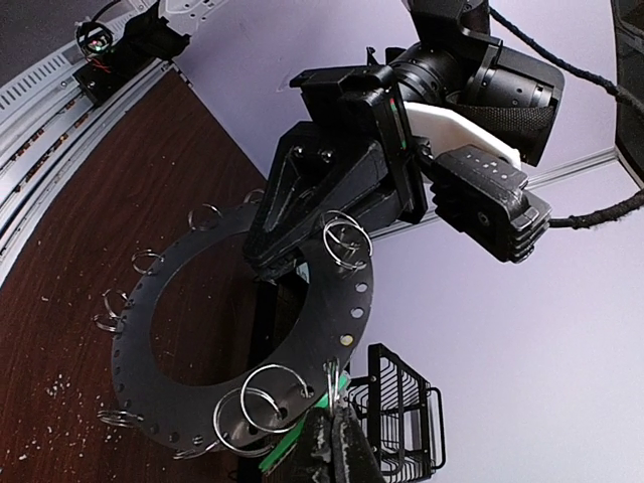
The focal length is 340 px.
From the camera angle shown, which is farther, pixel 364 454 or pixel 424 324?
pixel 424 324

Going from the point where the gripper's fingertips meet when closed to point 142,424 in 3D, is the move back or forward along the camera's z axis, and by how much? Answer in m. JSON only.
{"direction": "forward", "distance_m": 0.018}

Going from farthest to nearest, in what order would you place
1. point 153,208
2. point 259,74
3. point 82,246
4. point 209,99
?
point 209,99
point 259,74
point 153,208
point 82,246

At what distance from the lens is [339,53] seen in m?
0.638

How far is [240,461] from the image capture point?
0.428 m

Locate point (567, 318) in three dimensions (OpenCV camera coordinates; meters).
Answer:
(0.522, 0.173, 0.599)

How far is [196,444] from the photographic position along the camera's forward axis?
0.099 m

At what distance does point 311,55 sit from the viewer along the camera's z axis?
0.645 m

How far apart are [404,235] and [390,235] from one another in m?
0.042

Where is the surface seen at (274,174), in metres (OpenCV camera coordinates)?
(-0.027, -0.034, 0.176)

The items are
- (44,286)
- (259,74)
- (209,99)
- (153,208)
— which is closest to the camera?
(44,286)

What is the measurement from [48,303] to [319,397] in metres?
0.358

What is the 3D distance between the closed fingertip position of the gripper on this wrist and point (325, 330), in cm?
3.4

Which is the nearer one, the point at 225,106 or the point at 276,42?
the point at 276,42

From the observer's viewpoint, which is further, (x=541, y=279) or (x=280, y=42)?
(x=541, y=279)

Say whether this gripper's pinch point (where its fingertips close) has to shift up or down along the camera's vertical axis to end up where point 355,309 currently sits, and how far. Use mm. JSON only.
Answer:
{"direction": "up", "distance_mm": 29}

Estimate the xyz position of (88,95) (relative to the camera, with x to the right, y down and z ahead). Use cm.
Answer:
(-34.9, -21.0, 38.5)

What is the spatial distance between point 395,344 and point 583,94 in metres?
0.785

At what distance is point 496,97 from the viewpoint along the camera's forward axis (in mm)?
180

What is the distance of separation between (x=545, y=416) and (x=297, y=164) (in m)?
0.672

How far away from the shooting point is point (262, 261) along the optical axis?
0.497ft

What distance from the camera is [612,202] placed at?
66.8 cm

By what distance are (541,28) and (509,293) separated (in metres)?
0.603

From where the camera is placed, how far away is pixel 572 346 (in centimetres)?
55.8

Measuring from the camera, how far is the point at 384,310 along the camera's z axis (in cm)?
85.5

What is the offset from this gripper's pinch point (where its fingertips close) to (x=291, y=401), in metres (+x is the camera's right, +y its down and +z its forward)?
(-0.013, -0.002, 0.010)

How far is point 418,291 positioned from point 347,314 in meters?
0.763
